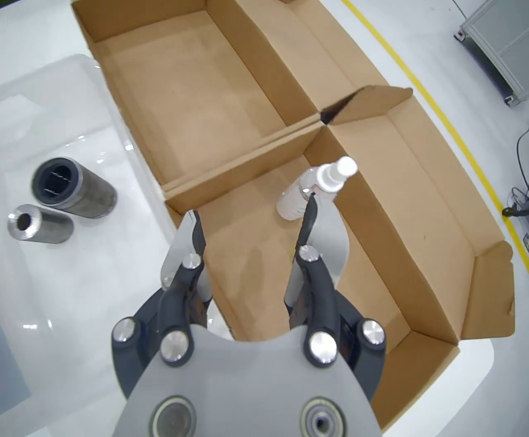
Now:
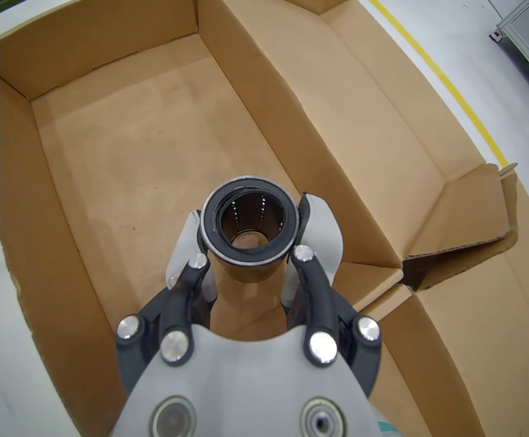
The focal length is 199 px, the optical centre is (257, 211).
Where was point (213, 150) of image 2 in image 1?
[217, 76]
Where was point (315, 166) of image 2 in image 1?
[277, 76]
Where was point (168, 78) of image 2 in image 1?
[187, 35]
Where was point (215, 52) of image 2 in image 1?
[218, 20]
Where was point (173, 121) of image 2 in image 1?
[191, 59]
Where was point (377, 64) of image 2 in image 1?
[326, 36]
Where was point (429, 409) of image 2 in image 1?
[357, 227]
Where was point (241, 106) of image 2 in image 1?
[234, 53]
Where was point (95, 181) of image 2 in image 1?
[143, 88]
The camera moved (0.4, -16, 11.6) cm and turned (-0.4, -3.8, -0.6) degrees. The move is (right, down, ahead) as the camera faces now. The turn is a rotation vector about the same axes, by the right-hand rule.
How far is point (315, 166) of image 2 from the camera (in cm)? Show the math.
Same point in image 1: (277, 76)
Lens distortion: small
With the camera's turn undone = (277, 76) rotated by (0.4, 3.8, 0.6) degrees = (292, 73)
Disparity in y = 73 - 166 = -93 px
Pixels from centre = 73 - 211 = -138 px
Depth = (focal length · move down - pixels from centre · move ahead) / disparity = (199 · (-16) - (-138) · 11.6) / (-93) = (-3184 - (-1600.8)) / (-93) = -1583.2 / (-93) = 17.0 cm
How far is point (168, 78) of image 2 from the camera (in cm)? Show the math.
Same point in image 1: (187, 35)
Lens distortion: too large to triangulate
Depth ≈ 21.3 cm
